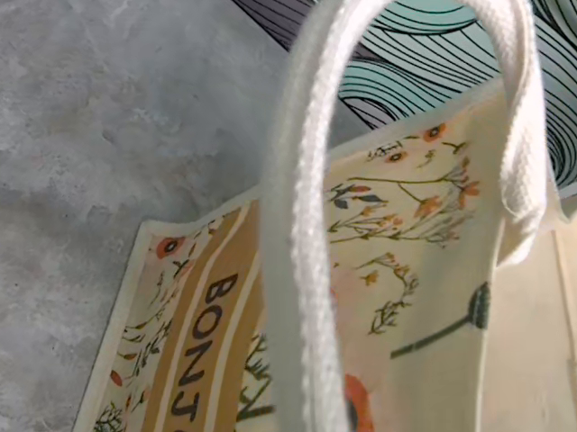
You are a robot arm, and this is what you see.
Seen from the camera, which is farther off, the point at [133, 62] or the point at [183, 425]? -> the point at [133, 62]
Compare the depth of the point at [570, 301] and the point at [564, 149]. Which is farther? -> the point at [564, 149]
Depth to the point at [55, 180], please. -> about 17.7 inches
